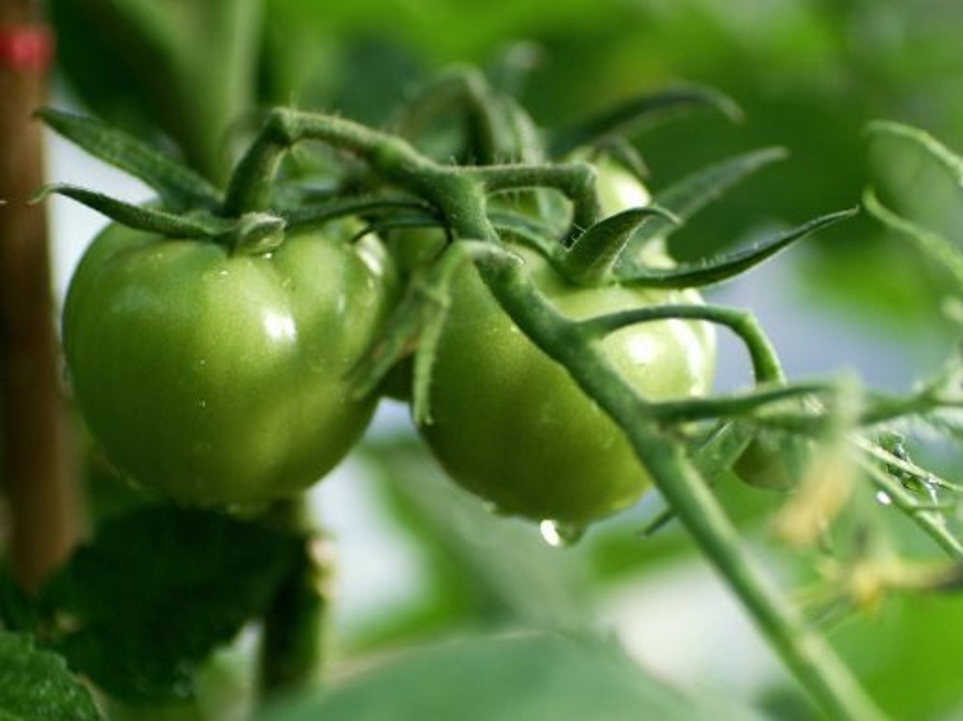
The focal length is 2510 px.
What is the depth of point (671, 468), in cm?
33.2
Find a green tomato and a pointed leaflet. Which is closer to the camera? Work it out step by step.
Green tomato: pixel (224, 359), depth ~ 39.5 cm
Pointed leaflet: pixel (164, 596), depth ~ 46.3 cm
Comparison: 39.5 < 46.3
Answer: green tomato
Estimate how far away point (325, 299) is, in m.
0.400
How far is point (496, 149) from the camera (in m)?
0.450
